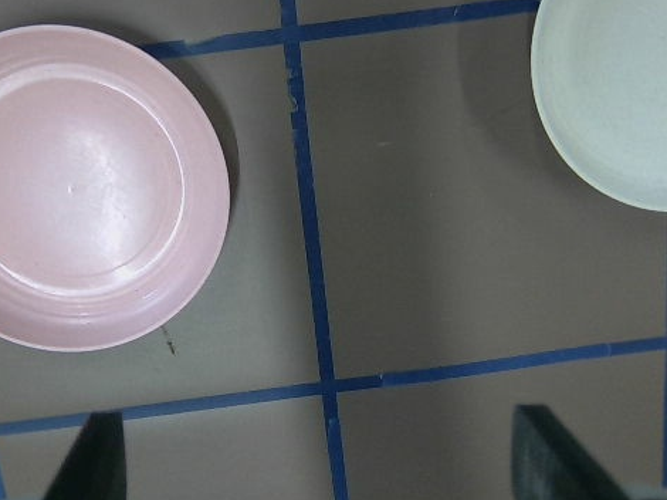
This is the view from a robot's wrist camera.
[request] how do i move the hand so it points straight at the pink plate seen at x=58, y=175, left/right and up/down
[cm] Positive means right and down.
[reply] [-14.3, -3.8]
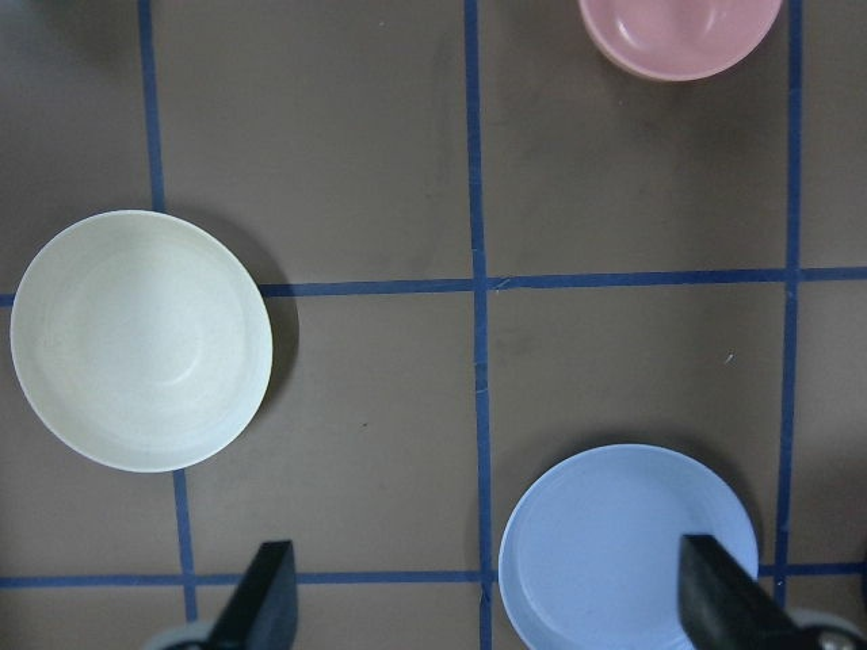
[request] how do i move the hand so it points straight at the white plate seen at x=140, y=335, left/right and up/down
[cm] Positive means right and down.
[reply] [-24.6, -1.9]
